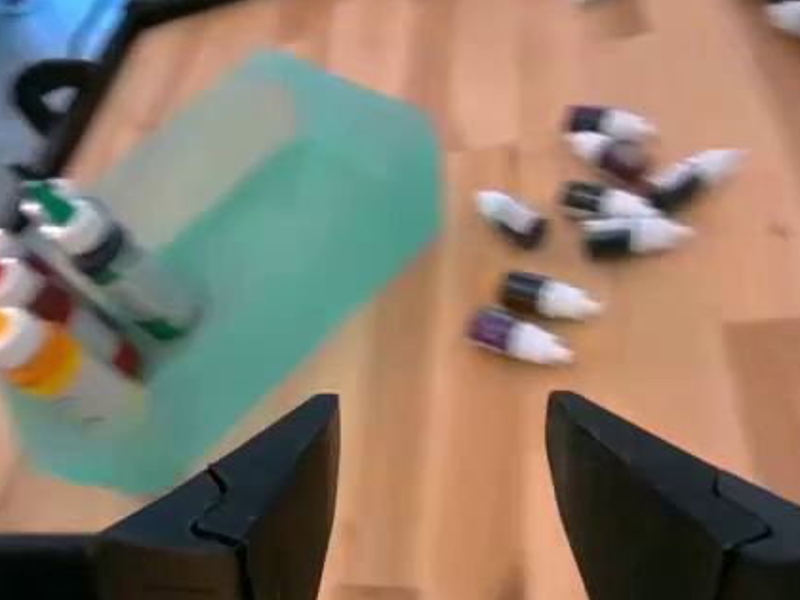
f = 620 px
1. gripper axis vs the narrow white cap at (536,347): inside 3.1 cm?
no
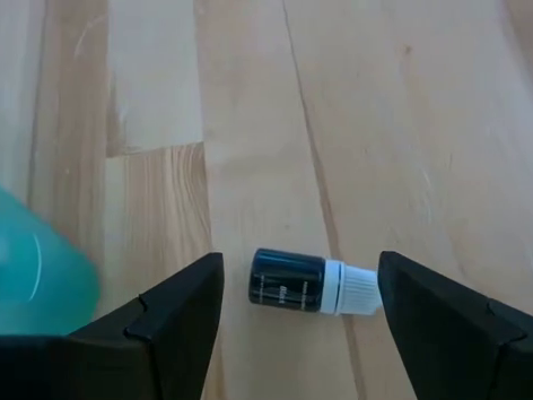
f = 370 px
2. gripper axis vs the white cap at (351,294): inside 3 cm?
yes
